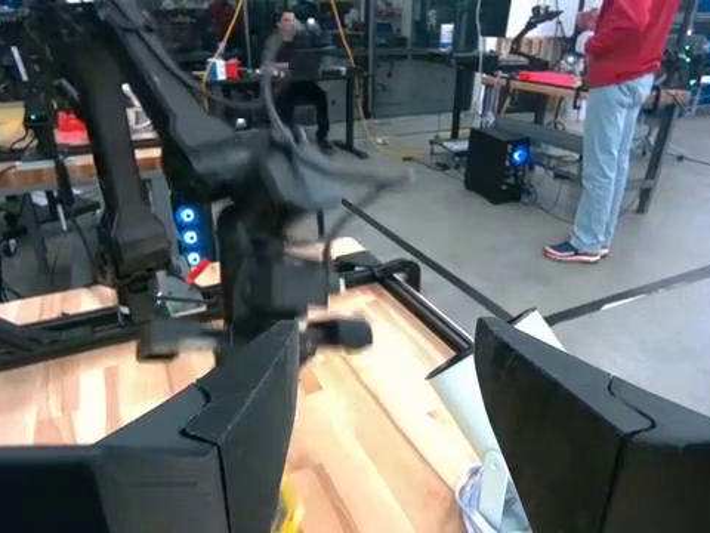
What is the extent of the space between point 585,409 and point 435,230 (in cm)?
313.9

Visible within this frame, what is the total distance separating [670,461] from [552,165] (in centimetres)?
376.6

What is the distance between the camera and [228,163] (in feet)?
1.191

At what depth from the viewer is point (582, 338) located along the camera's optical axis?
6.909 feet

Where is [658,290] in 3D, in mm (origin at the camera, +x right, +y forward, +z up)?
(1556, 2466, -125)

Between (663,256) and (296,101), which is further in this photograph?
(296,101)

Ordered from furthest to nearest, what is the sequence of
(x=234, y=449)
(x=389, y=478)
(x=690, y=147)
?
1. (x=690, y=147)
2. (x=389, y=478)
3. (x=234, y=449)

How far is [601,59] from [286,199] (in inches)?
94.56

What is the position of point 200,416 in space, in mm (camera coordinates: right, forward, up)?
(-21, 64, -20)

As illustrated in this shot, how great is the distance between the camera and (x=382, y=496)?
1.466 ft

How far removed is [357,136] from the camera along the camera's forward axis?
5164 mm

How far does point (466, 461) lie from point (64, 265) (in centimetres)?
269.3

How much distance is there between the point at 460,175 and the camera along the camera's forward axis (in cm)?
416.4

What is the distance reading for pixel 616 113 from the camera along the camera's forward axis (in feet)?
7.597

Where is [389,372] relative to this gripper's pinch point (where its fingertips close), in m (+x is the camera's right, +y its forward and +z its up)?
(0.033, 0.495, -0.114)

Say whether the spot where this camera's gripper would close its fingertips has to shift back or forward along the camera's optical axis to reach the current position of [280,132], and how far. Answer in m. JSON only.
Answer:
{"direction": "forward", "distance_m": 0.260}

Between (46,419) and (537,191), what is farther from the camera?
(537,191)

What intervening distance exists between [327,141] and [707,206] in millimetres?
3238

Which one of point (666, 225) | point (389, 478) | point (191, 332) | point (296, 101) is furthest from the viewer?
point (296, 101)

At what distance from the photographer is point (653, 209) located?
3487 mm

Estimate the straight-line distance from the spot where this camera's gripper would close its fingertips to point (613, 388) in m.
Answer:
0.048

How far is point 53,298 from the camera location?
74.4 cm

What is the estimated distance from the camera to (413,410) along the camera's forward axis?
0.544 m

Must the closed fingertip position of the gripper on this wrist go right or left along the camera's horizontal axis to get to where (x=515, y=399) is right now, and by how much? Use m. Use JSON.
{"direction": "right", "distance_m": 0.019}

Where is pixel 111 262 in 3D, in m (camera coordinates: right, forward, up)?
(-0.306, 0.601, 0.005)

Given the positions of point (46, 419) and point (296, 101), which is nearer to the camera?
point (46, 419)

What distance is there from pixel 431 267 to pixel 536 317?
236.2cm
